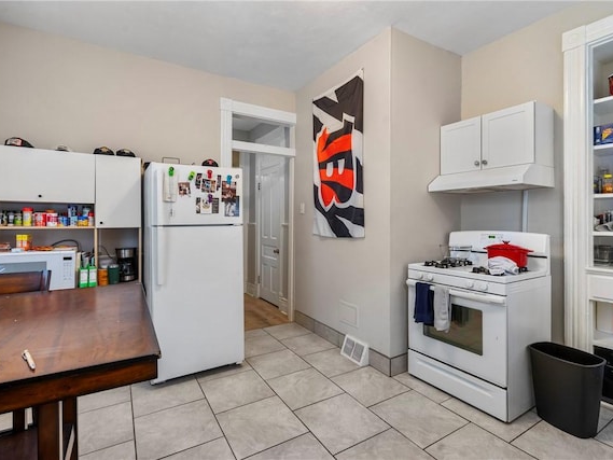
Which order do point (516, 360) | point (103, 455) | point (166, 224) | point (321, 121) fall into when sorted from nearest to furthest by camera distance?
point (103, 455) < point (516, 360) < point (166, 224) < point (321, 121)

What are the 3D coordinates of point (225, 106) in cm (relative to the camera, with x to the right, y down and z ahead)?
(-87, -133, 347)

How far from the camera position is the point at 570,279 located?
7.50 feet

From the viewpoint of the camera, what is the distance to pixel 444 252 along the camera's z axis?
9.62 feet

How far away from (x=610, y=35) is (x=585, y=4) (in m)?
0.36

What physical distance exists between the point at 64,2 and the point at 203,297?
238 cm

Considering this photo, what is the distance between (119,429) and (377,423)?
1567mm

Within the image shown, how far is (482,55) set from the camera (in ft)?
9.50

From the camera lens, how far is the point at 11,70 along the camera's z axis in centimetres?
258

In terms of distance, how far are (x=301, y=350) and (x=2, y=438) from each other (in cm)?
223

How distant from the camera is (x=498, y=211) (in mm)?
2806

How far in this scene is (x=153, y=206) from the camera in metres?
2.42

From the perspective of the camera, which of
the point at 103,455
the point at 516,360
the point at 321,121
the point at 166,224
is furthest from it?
the point at 321,121

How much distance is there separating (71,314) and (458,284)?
2.20m

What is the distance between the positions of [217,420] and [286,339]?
1.38 metres

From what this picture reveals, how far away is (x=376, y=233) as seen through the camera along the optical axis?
2740 millimetres

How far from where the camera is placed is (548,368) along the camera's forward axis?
194cm

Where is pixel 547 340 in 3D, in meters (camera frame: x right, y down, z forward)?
(1.69, 0.78, 2.28)

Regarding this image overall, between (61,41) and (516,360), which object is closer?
(516,360)

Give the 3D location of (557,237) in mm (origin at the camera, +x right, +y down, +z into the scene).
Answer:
(1863, 56, 2410)

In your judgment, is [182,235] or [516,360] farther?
[182,235]

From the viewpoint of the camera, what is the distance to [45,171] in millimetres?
2443

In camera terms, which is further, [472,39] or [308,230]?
[308,230]
